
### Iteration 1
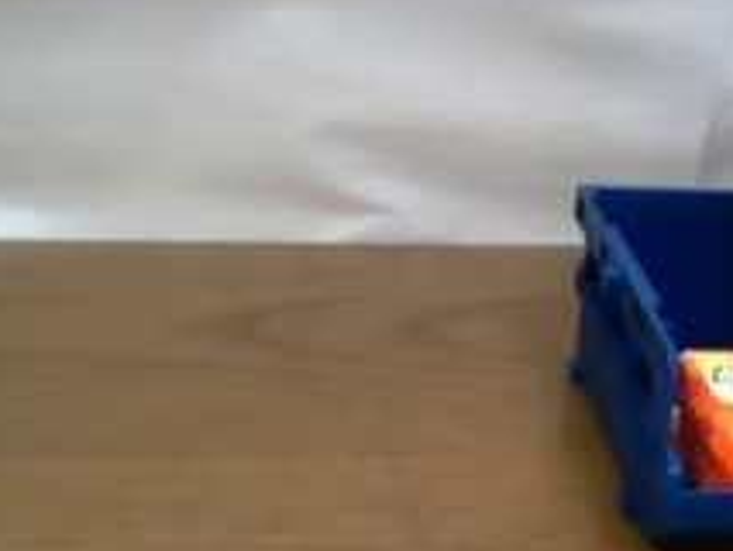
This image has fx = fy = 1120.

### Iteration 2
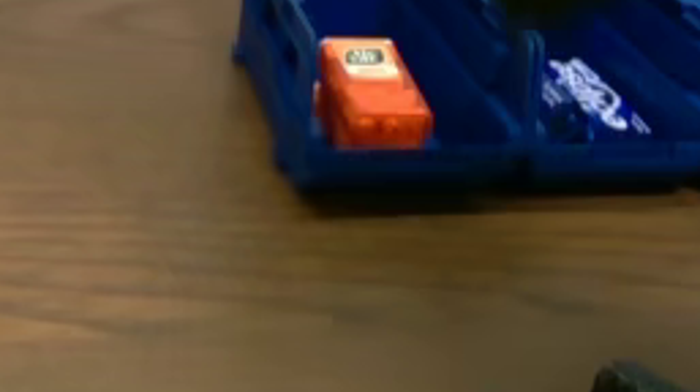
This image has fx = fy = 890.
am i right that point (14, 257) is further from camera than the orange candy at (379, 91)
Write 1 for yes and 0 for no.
0

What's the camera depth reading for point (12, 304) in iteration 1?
55.8 centimeters

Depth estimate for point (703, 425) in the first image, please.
38.6 centimeters

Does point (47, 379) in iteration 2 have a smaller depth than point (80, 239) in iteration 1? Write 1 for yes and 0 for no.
1

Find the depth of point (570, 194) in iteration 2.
45.6 centimeters

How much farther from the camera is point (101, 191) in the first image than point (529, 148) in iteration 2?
20.9 centimeters

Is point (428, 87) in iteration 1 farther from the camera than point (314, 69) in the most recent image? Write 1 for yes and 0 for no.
1

